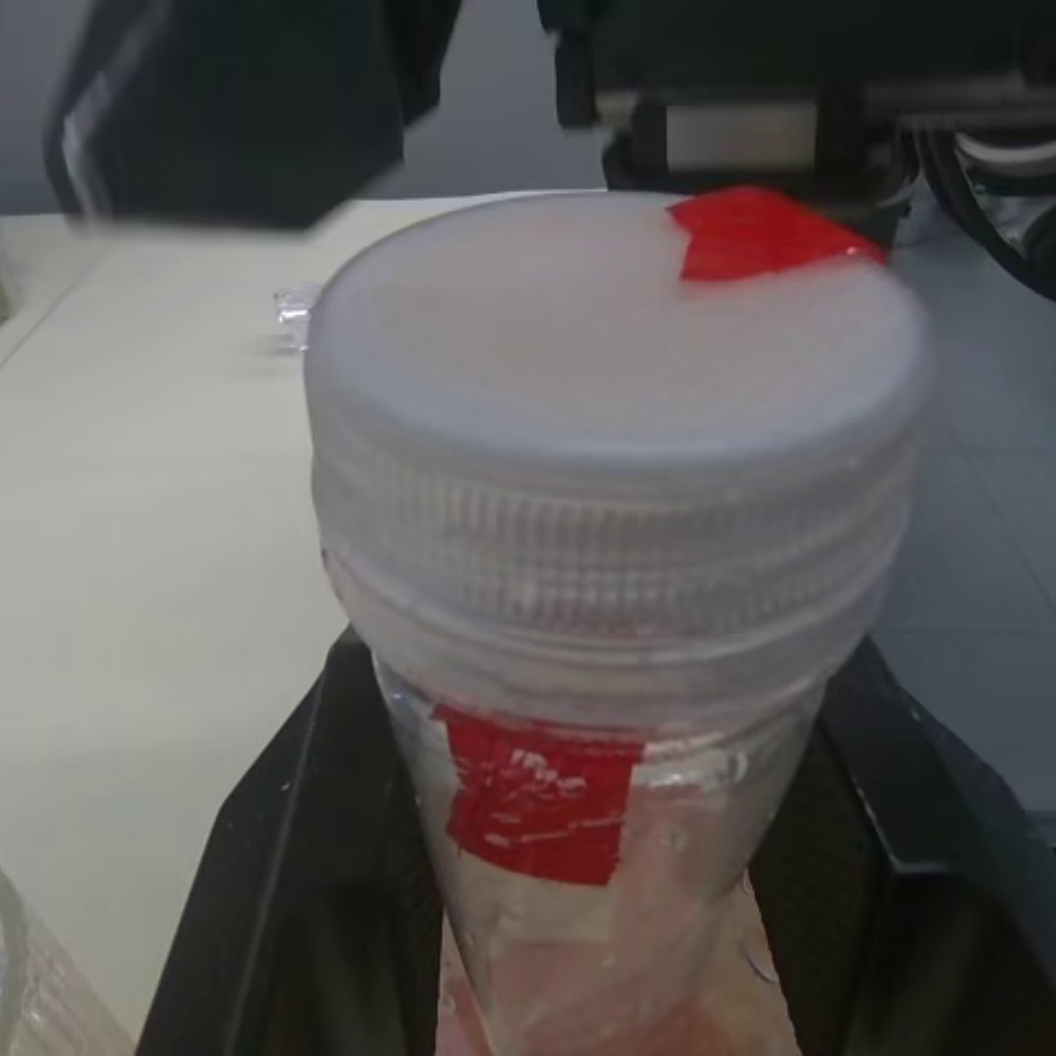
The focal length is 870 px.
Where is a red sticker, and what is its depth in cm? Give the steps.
Pixel: (544, 797)
Edges: (460, 787), (624, 817)
Span in pixels = √((624 − 460)² + (817 − 787)²) = 167 px
True span ≈ 1.1 cm
Depth = focal length × true span / span in pixels = 870 × 1.1 / 167 = 5.7 cm
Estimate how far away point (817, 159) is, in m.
0.109
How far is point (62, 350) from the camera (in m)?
0.472
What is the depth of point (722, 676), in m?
0.053
